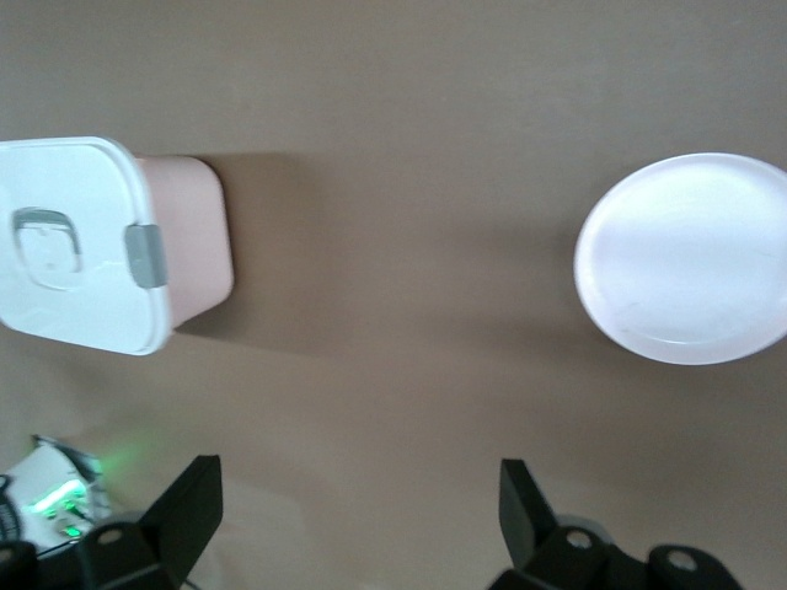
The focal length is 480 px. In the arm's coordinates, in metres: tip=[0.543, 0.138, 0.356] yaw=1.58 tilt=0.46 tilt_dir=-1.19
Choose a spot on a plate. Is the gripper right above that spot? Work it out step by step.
Plate: pixel (681, 252)
Where the gripper would land: (532, 265)
Gap right in the image ≈ 0.129 m
Gap up in the image ≈ 0.023 m
Image right, in the arm's axes = (cos(yaw), sin(yaw)) = (cos(1.58), sin(1.58)) = (-0.009, 1.000)
Image up, in the arm's axes = (-sin(yaw), cos(yaw)) = (-1.000, -0.009)
Move = gap right × image right + gap up × image up = 0.129 × (-0.009, 1.000) + 0.023 × (-1.000, -0.009) = (-0.024, 0.129) m
Goal = tip + move = (0.543, 0.138) + (-0.024, 0.129) = (0.519, 0.267) m
Distance to move = √((-0.024)² + 0.129²) = 0.131 m
Lined up (within 0.02 m)? 0.131 ≥ 0.02, so no
